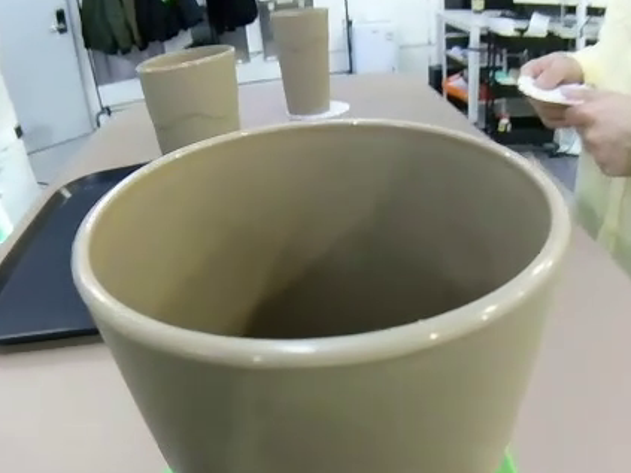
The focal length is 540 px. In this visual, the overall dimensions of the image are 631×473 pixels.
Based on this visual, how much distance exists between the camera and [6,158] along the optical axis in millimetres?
829

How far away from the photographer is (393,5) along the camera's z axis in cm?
401.5

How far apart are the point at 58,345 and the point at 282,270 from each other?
31.3 centimetres

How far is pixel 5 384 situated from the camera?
33.9cm

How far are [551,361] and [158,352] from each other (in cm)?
30.1

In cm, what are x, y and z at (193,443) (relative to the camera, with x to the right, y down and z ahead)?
(-1.8, 3.0, 7.3)

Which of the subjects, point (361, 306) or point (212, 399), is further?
point (361, 306)

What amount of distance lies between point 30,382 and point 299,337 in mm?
290

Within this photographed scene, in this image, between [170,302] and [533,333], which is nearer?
[533,333]

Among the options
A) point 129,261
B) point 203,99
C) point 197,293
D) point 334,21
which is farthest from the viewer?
point 334,21

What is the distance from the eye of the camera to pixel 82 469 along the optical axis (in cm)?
26.9

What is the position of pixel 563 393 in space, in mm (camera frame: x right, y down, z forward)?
(144, 88, 282)

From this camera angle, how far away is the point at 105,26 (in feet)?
11.888

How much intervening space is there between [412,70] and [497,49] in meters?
1.516

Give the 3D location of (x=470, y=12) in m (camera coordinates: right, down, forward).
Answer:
(1.012, -1.510, 3.308)

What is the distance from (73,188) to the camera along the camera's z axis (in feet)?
2.110

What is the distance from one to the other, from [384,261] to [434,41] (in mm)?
4438

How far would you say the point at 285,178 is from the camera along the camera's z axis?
0.412 feet

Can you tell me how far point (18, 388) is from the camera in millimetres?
334

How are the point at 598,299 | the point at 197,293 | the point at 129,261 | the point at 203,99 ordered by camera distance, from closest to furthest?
1. the point at 129,261
2. the point at 197,293
3. the point at 598,299
4. the point at 203,99

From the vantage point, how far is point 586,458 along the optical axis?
24.0 centimetres

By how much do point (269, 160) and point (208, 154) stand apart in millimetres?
15
